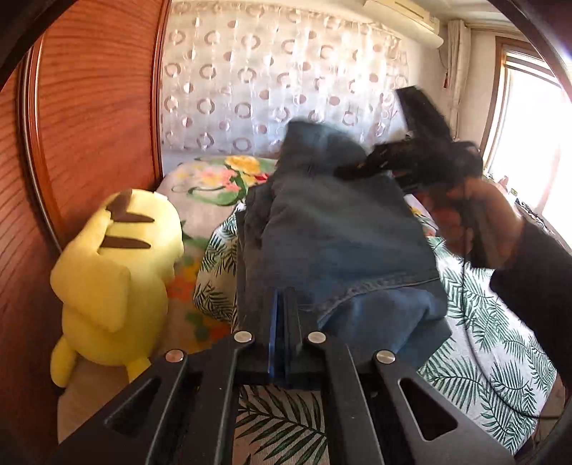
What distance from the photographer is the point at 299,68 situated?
4.482ft

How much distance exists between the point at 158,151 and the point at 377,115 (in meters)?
1.79

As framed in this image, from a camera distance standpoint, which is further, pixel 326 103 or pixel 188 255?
pixel 326 103

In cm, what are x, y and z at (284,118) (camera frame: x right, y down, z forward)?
(1.5, -99.6, 162.7)

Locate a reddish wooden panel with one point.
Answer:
(89, 125)

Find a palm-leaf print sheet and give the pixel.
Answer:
(501, 361)

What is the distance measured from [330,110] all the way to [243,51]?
2.882 ft

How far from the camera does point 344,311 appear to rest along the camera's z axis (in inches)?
5.13

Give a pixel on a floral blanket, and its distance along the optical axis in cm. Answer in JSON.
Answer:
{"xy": [214, 179], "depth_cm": 87.8}

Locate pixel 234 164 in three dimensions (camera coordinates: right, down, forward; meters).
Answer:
(-0.243, -0.386, 1.063)

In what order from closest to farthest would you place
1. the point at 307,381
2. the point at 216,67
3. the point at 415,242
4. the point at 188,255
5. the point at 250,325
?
1. the point at 307,381
2. the point at 250,325
3. the point at 415,242
4. the point at 188,255
5. the point at 216,67

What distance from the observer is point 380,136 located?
5.780 ft

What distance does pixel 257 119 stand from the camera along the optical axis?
1.60m

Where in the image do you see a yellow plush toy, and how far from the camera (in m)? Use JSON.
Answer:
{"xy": [117, 275], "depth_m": 0.246}

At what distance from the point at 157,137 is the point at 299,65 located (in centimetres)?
127.6

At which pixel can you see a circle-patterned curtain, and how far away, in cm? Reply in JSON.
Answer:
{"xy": [268, 72], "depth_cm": 136.8}

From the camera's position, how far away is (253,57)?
1279 millimetres

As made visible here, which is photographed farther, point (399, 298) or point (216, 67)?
point (216, 67)

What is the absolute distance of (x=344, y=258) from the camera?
0.15 meters

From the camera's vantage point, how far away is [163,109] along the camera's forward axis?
4.645 ft

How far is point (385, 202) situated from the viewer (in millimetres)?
204

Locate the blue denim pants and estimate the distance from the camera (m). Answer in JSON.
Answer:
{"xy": [339, 236], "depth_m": 0.166}

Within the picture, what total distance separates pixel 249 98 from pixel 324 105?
620mm
